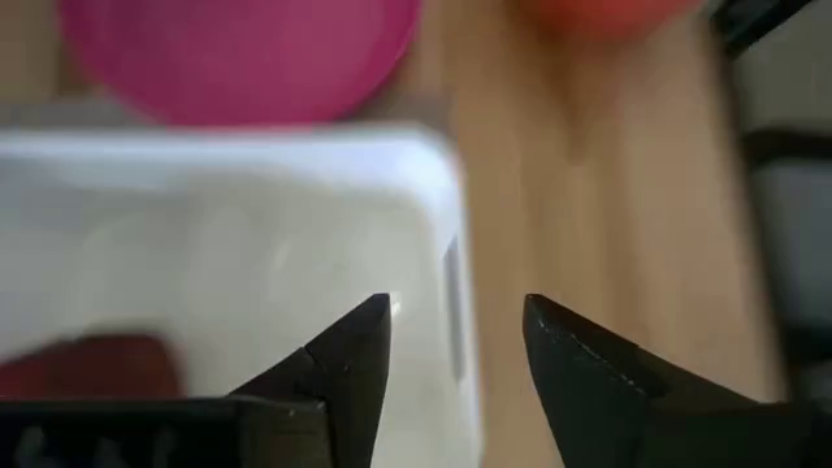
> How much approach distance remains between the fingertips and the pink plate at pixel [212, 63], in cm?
About 16.0 cm along the axis.
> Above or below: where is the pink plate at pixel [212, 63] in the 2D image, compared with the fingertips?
In the 2D image, the pink plate at pixel [212, 63] is above the fingertips.
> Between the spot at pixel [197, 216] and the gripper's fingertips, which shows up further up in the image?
The spot at pixel [197, 216] is further up in the image.
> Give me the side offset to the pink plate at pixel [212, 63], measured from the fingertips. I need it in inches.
About 5.1 in to the left, I think.
